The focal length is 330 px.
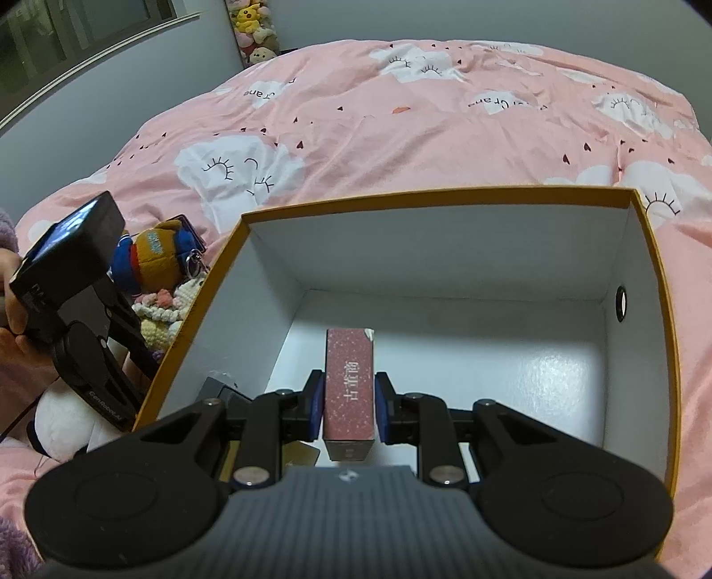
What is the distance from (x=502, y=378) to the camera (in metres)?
0.221

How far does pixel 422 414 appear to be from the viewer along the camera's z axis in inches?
3.36

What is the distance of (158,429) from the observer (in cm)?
7.0

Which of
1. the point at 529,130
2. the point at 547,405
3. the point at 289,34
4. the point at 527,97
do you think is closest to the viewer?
the point at 547,405

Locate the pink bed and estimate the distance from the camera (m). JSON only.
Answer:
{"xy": [401, 134], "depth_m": 0.368}

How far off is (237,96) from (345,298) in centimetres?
65.1

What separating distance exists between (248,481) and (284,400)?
4.3cm

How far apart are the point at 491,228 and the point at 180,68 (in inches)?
74.62

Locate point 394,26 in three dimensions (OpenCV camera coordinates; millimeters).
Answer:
(229, -1469, 1314)

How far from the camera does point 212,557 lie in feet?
0.116

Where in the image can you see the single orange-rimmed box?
(659, 285)

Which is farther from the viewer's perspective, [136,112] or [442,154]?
[136,112]

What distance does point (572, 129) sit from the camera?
31.7cm

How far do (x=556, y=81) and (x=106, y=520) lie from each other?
966mm

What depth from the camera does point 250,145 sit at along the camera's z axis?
45.2 centimetres

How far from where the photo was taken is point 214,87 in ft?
4.988

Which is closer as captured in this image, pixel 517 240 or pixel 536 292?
pixel 517 240

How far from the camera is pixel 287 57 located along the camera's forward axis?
27.63 inches

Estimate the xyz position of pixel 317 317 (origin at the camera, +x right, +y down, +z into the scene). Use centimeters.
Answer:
(-3.4, 1.5, 32.5)
